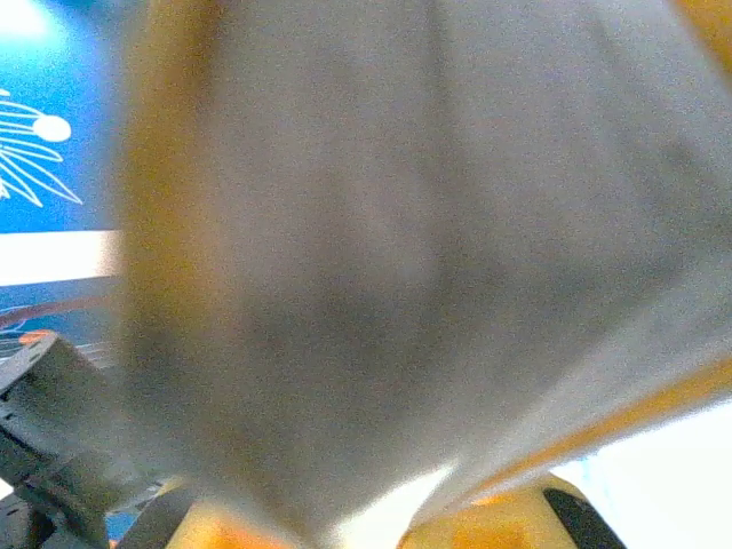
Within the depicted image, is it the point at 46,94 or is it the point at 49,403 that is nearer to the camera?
the point at 49,403

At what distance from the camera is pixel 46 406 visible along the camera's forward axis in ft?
0.817

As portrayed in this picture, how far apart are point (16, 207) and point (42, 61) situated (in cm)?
22.4

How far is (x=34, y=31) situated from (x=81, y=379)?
14.53 inches

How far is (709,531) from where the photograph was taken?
20.6 cm

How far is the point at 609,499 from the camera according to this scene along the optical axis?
0.243 metres

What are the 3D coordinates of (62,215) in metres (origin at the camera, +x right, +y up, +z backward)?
(-0.422, 0.083, -0.623)

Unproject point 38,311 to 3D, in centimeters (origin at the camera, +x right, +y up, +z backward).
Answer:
(-56.8, -6.5, -77.6)

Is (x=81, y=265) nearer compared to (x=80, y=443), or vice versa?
(x=80, y=443)

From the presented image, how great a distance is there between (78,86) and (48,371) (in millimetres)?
374

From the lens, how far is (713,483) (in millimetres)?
203

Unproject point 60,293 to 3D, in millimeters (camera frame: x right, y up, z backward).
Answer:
(-517, -32, -758)

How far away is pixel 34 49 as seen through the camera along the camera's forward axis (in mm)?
438

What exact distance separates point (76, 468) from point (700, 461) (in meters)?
0.335

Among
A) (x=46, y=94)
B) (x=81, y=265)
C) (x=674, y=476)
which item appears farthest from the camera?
(x=81, y=265)

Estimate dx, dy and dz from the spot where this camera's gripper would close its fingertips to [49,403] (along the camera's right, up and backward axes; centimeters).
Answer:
(-17.7, -3.8, -15.5)

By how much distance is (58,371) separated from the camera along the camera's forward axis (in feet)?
0.835

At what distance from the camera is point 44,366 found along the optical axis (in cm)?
25.0

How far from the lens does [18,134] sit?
50.2cm

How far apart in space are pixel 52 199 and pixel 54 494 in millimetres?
464

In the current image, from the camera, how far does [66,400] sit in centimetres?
25.4

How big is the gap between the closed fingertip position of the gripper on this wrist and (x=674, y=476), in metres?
0.203

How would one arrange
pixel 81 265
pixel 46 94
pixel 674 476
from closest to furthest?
pixel 674 476 < pixel 46 94 < pixel 81 265

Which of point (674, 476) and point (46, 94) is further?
point (46, 94)

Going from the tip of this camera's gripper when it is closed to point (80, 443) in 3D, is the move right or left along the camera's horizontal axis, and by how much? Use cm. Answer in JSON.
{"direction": "left", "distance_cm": 16.8}

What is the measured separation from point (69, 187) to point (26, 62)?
0.180 m

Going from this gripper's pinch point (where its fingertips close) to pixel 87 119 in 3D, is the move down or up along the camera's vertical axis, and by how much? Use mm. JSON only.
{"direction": "up", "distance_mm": 215}
